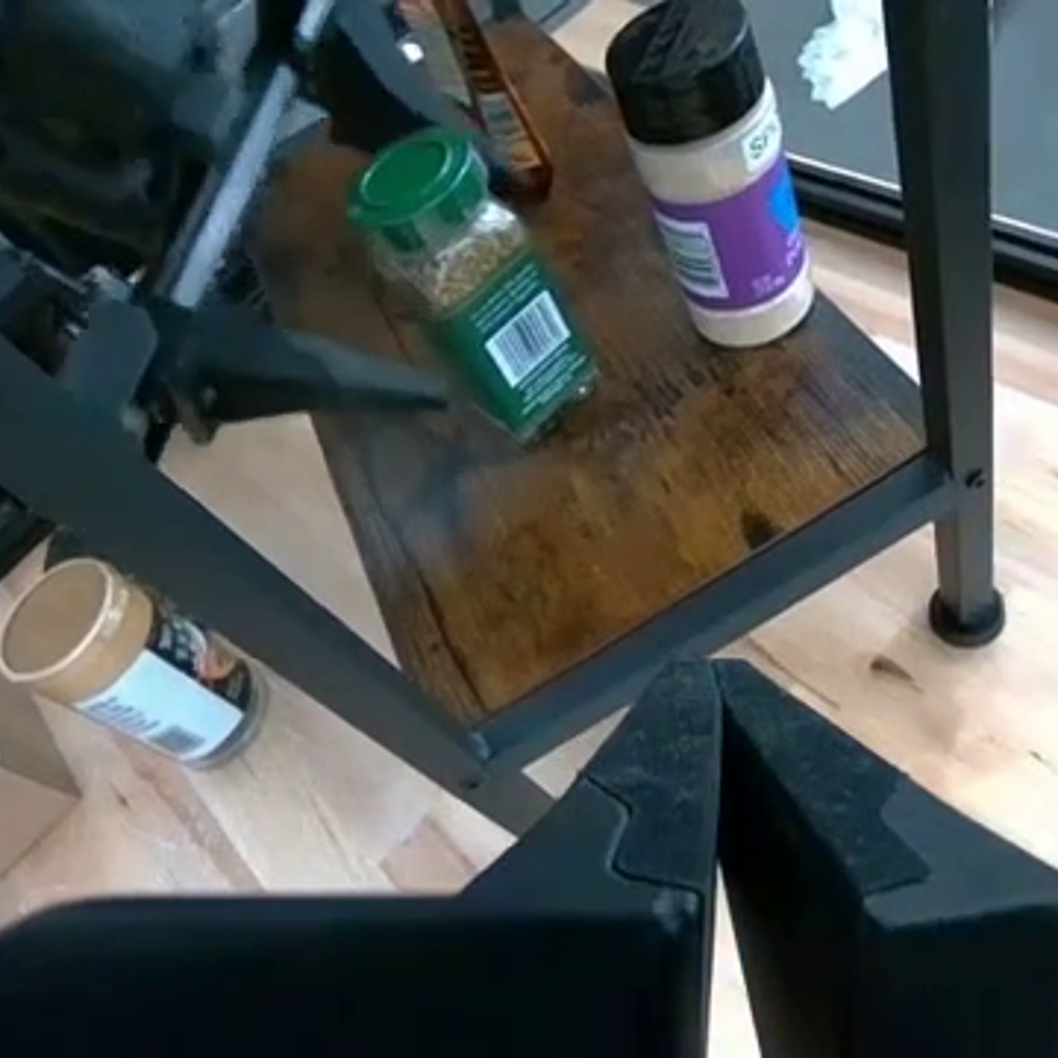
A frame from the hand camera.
Input: Give me the width of the green-lidded jar at (474, 280), please.
1: 146 mm 2: 80 mm 3: 24 mm 4: 44 mm
Output: 4
Input: Find the distance between the green-lidded jar at (474, 280) and the purple-white label at (736, 242).
1: 907 mm 2: 417 mm 3: 88 mm 4: 192 mm
Output: 3
Input: Tell me how far into the scene the purple-white label at (736, 242) sits, measured from the camera.
1: 654 mm 2: 318 mm
Output: 2
Input: If I'm looking through this camera, how far away is the green-lidded jar at (474, 280)?
1: 314 mm 2: 651 mm 3: 1350 mm 4: 2802 mm
Output: 1
Input: What is the longest measurement of the green-lidded jar at (474, 280)?
1: 109 mm 2: 161 mm 3: 73 mm
Output: 1
